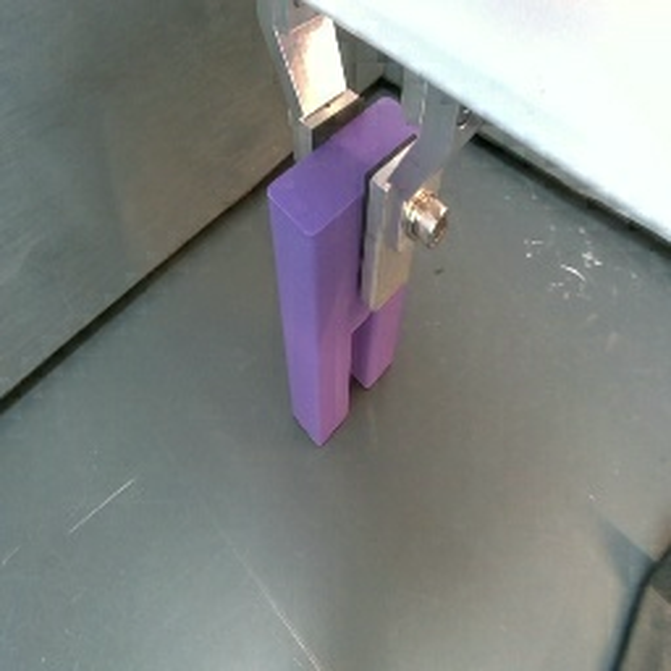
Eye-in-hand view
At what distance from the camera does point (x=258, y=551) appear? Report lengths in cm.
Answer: The camera is 17.1 cm from point (x=258, y=551).
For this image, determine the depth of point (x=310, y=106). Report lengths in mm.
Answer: Close to 137 mm.
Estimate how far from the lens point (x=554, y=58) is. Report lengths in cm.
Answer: Maybe 6.0 cm.
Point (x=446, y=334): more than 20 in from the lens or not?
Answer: no
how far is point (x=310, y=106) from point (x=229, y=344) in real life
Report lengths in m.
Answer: Estimated: 0.111 m.
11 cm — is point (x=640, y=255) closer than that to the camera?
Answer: no
